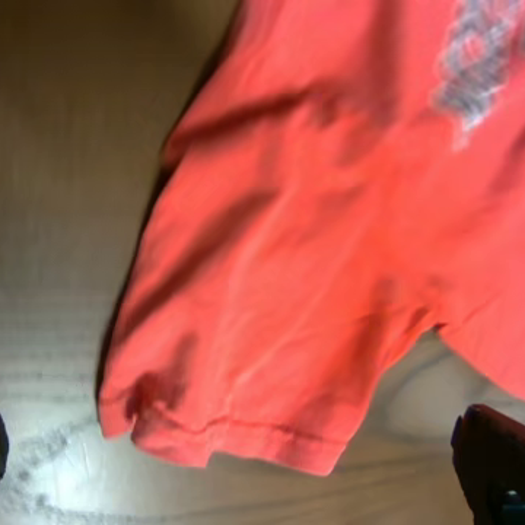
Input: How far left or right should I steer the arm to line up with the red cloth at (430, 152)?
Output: 117 mm right
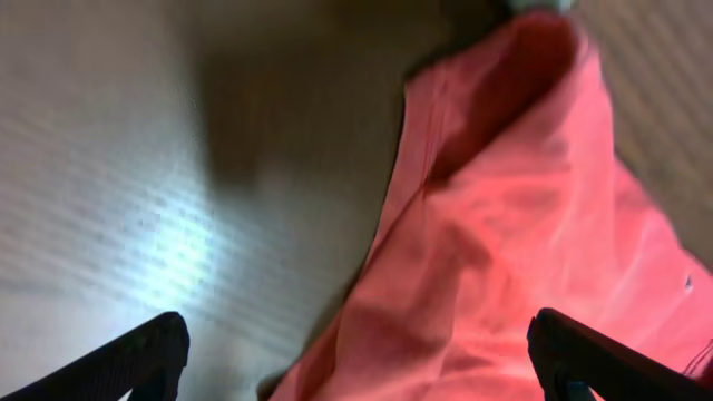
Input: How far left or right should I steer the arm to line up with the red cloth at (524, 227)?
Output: 82 mm right
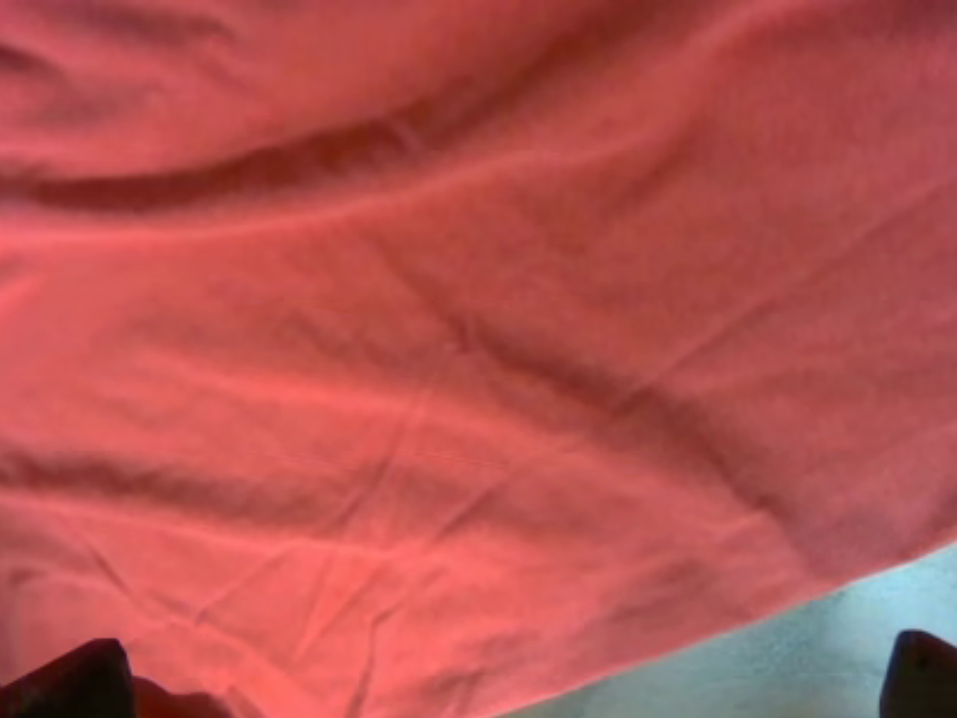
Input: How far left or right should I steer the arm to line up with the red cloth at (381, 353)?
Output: 35 mm left
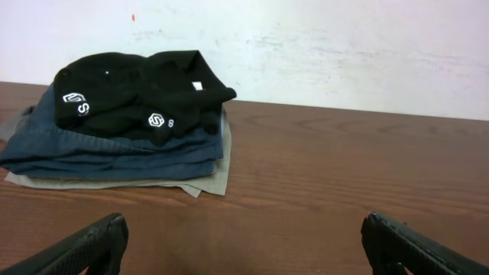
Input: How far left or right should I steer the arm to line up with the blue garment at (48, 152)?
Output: 227 mm left
